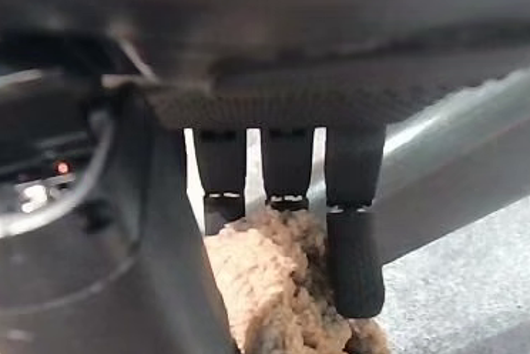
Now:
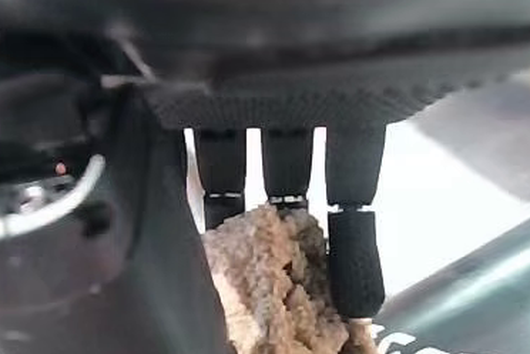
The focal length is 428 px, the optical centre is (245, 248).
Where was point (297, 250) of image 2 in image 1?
moved
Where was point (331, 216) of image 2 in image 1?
moved
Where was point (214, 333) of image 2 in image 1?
on the gripper
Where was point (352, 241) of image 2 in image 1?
moved
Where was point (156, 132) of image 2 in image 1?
on the gripper
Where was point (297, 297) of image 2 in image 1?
moved
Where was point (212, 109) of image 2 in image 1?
on the gripper
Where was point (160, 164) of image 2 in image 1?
on the gripper
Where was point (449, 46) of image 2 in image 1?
on the gripper
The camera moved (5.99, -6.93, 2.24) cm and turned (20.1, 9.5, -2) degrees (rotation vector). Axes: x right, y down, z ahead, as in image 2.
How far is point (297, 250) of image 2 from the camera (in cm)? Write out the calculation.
Match in image 1: it moved, so can't triangulate
Depth ≈ 11.8 cm
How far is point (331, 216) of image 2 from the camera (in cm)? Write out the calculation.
Match in image 1: it moved, so can't triangulate
Depth ≈ 12.5 cm
